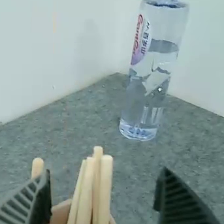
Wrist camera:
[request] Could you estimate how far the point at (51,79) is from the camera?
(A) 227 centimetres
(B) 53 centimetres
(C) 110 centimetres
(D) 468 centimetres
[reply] (B) 53 centimetres
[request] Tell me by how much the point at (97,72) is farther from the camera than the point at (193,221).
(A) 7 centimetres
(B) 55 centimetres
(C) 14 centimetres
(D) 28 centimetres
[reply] (B) 55 centimetres
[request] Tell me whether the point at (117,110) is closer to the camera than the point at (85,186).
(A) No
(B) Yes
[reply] (A) No
